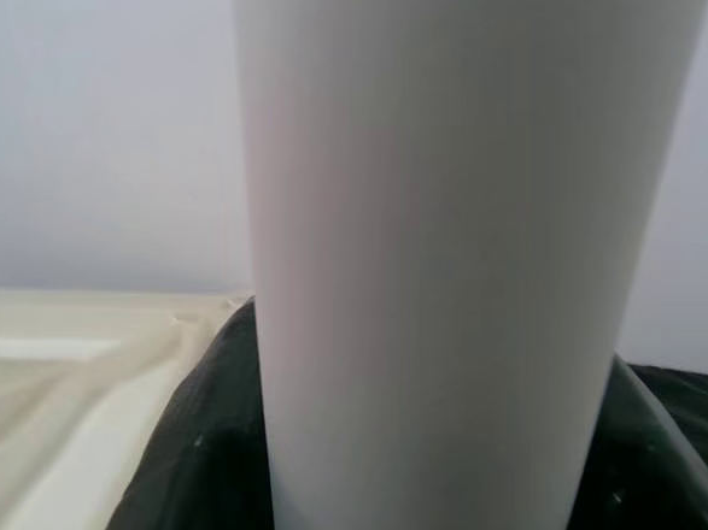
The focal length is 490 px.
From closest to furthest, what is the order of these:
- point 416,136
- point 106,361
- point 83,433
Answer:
point 416,136
point 83,433
point 106,361

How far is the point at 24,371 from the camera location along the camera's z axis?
37.8 cm

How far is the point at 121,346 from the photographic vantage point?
1.462ft

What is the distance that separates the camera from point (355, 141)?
0.162 feet

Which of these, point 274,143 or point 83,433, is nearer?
point 274,143

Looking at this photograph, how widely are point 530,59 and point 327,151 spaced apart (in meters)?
0.021

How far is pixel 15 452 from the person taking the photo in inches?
11.42

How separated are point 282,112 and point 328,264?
0.057 ft

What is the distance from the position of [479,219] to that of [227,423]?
38 millimetres

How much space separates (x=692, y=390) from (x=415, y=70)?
555 mm

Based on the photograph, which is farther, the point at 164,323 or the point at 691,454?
the point at 164,323

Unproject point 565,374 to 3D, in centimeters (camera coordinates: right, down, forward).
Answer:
(2.6, 1.3, 6.0)

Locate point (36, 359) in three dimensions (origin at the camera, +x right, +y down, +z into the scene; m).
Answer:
(-0.260, 0.077, 0.399)

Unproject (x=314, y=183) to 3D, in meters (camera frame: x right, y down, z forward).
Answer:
(-0.004, -0.009, 0.053)

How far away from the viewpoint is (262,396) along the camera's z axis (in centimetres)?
6.2

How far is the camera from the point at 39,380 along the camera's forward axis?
369mm

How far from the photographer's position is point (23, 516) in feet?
0.798

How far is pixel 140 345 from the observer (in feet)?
1.473

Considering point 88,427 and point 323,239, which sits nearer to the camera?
point 323,239

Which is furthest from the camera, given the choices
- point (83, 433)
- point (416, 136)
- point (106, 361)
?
point (106, 361)

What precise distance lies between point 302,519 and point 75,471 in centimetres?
27.7

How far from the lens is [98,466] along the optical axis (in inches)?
11.10

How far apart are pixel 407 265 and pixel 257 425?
27 mm
